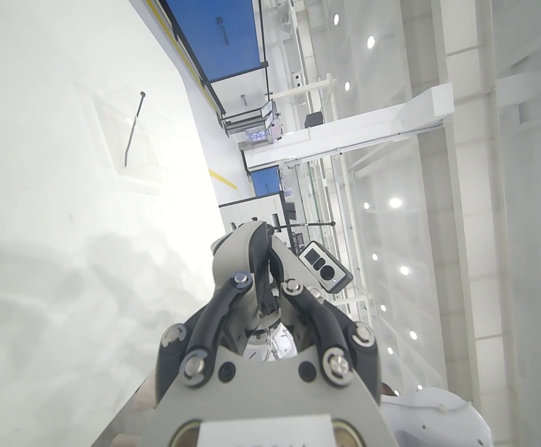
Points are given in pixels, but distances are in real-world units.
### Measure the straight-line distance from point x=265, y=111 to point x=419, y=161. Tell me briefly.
Straight-line distance, point x=265, y=111 to point x=419, y=161: 2.57 m.

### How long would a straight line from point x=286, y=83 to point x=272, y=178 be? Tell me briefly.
The straight-line distance between point x=286, y=83 and point x=272, y=178 is 1.98 m.

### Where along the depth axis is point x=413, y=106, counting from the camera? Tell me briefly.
Looking through the camera, point x=413, y=106 is about 2.41 m away.

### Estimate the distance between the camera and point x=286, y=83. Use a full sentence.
The distance from the camera to point x=286, y=83 comes out to 4.03 m.

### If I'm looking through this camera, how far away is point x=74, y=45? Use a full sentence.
The estimated depth of point x=74, y=45 from the camera is 0.20 m.

